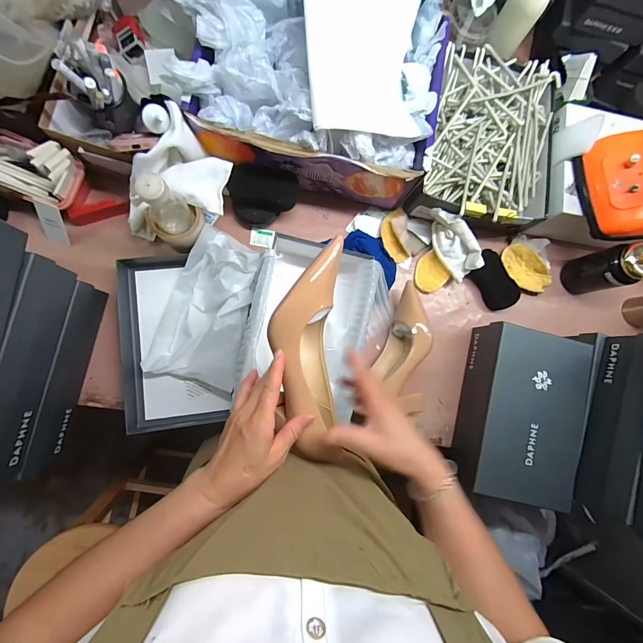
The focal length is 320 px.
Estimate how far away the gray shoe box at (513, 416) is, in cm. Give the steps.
Opposite edges: (538, 330), (508, 500)
Physical size ~ 32.8 cm
Apparent size = sqrt((538 - 508)**2 + (500 - 330)**2) = 173 px
Distance = focal length * physical size / apparent size = 320 * 32.8 / 173 = 60.7 cm
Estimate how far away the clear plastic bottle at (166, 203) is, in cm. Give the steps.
Opposite edges: (136, 178), (187, 230)
Physical size ~ 11.7 cm
Apparent size = sqrt((187 - 136)**2 + (230 - 178)**2) = 73 px
Distance = focal length * physical size / apparent size = 320 * 11.7 / 73 = 51.3 cm
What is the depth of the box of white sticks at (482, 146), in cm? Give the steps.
Opposite edges: (511, 60), (477, 222)
Physical size ~ 33.4 cm
Apparent size = sqrt((511 - 477)**2 + (222 - 60)**2) = 166 px
Distance = focal length * physical size / apparent size = 320 * 33.4 / 166 = 64.4 cm
